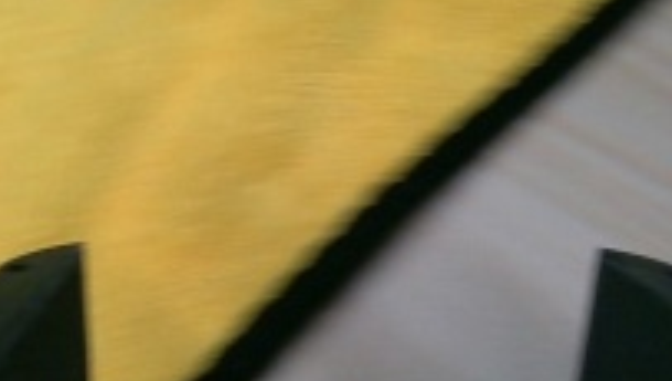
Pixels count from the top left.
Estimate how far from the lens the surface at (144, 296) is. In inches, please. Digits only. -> 6
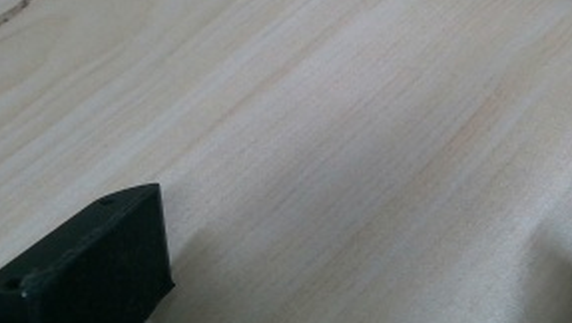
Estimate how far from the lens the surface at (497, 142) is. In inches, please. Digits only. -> 4
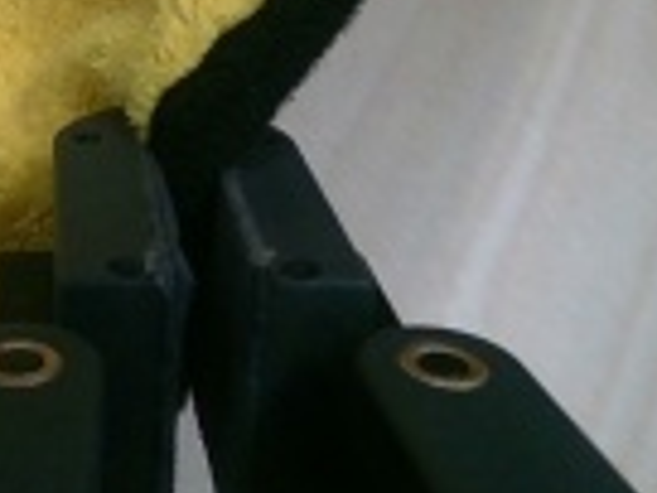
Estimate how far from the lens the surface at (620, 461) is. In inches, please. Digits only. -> 6
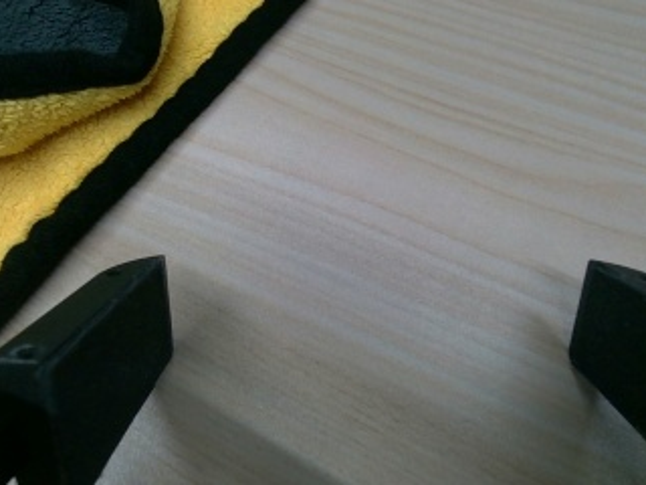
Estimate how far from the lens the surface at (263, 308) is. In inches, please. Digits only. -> 4
